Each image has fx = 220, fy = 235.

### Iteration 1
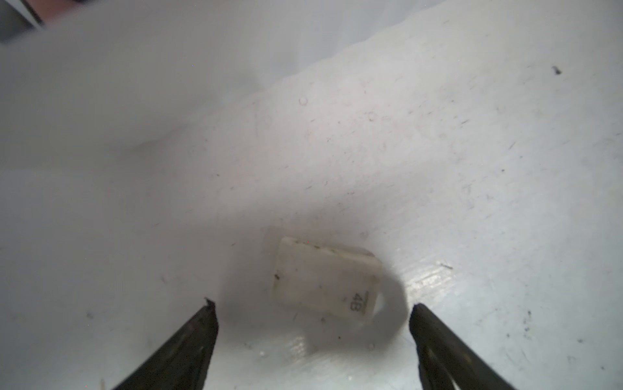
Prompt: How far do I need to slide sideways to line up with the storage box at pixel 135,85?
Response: left: 74 mm


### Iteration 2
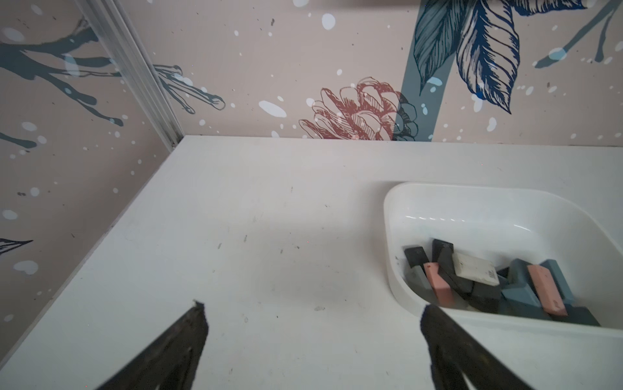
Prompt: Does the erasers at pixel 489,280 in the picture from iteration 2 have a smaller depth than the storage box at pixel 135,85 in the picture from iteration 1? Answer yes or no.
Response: no

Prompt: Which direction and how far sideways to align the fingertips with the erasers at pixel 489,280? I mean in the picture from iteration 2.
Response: right: 201 mm

